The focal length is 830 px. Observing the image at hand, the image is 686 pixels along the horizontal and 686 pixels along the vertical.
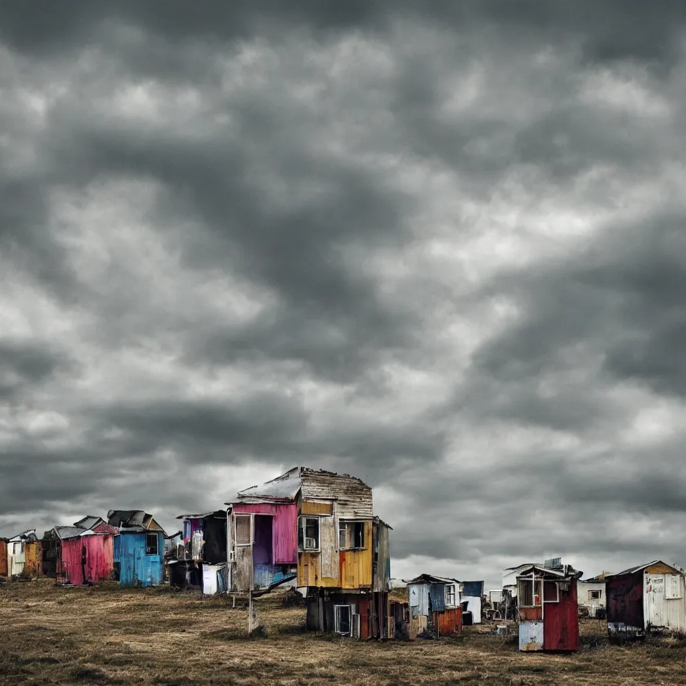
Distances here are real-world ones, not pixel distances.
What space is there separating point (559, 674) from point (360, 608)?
53.1 feet

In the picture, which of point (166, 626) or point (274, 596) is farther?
point (274, 596)

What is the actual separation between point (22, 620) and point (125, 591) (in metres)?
19.5

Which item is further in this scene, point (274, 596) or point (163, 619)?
point (274, 596)

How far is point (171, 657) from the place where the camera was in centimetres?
3763

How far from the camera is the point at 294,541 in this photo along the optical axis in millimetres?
48408

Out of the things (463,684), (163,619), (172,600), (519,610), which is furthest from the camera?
(172,600)

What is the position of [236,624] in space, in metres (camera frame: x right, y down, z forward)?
(-6.56, 17.39, 51.38)

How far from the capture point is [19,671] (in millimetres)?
32439

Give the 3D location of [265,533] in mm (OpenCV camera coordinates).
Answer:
(-4557, 11275, 49064)

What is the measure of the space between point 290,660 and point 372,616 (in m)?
12.0

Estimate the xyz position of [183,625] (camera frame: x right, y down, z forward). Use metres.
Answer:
(-9.72, 17.31, 50.91)

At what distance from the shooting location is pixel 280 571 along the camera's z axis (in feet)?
161

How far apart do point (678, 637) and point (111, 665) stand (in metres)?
31.7

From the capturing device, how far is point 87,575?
76128 mm

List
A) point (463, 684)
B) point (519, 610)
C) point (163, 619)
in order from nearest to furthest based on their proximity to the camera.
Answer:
point (463, 684) < point (519, 610) < point (163, 619)

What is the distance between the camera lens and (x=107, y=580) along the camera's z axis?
75.8 m

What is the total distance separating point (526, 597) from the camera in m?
44.3

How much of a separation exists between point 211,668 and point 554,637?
61.3ft

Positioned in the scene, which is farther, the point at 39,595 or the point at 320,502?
the point at 39,595

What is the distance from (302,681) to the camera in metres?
33.3

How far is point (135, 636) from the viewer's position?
148ft

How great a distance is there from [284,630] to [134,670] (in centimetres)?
1712
